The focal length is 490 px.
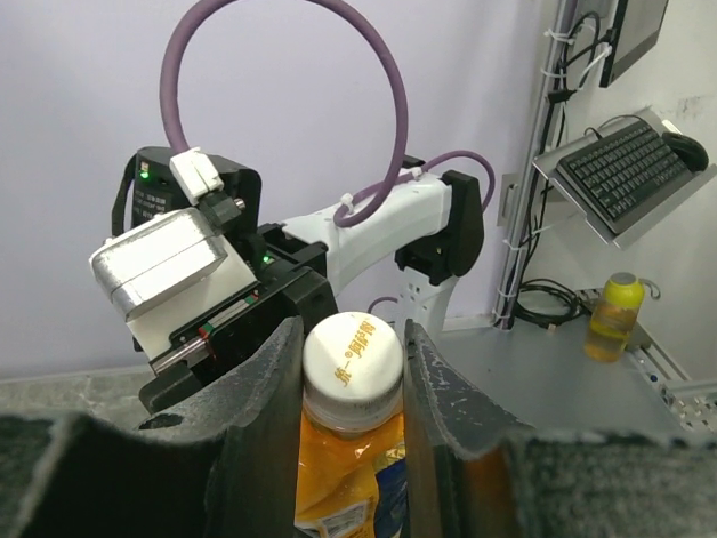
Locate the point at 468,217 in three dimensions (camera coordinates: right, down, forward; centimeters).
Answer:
(11.5, -5.3, 50.9)

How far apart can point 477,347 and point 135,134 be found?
69.3cm

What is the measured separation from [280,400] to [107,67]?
738 mm

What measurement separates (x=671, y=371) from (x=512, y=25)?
2.231 feet

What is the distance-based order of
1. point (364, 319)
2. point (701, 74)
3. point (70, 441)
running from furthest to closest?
point (701, 74), point (364, 319), point (70, 441)

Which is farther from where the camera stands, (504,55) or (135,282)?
(504,55)

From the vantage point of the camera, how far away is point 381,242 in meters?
0.445

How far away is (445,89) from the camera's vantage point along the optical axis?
0.777 m

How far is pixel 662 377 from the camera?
34.47 inches

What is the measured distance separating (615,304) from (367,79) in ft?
1.869

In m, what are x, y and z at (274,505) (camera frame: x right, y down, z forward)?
(-0.009, 0.025, 0.052)

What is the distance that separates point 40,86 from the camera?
2.233 ft

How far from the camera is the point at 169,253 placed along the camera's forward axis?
0.191 meters

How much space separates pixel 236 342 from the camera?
0.231m

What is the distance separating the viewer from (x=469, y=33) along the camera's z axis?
736 mm

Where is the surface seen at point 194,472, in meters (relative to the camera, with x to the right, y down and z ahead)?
(-0.011, 0.013, 0.032)

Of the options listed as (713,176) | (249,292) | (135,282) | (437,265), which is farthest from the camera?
(713,176)

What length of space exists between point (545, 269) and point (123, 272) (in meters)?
1.173

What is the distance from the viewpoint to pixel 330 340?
12.4 cm

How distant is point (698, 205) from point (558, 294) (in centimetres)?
51.3

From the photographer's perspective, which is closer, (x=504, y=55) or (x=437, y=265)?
(x=437, y=265)

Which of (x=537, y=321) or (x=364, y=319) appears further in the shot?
(x=537, y=321)

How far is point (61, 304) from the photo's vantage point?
2.863 feet
